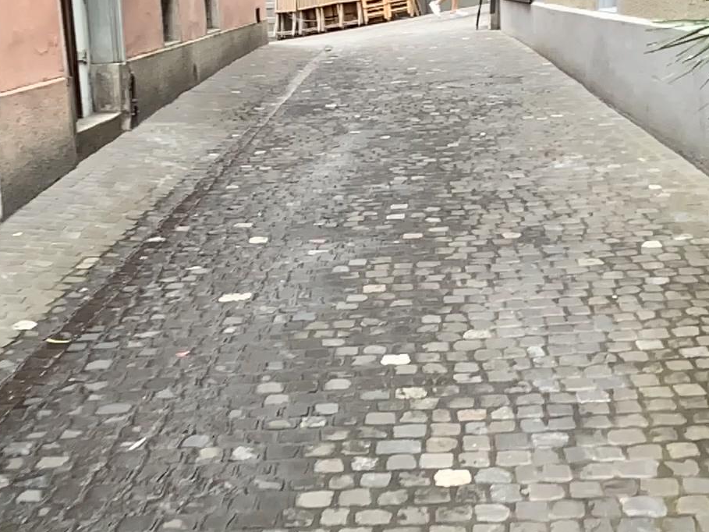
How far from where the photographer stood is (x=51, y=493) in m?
3.31

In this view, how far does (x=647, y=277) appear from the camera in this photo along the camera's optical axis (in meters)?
4.85

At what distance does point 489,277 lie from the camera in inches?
195

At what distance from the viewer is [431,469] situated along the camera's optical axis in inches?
130

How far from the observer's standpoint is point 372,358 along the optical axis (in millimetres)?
4136

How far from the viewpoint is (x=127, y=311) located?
193 inches

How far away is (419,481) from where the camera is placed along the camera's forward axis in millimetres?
3234

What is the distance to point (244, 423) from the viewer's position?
369 centimetres

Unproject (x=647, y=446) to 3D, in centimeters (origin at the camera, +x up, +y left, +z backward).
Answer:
(-49, -79, -334)

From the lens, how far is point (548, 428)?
350 centimetres
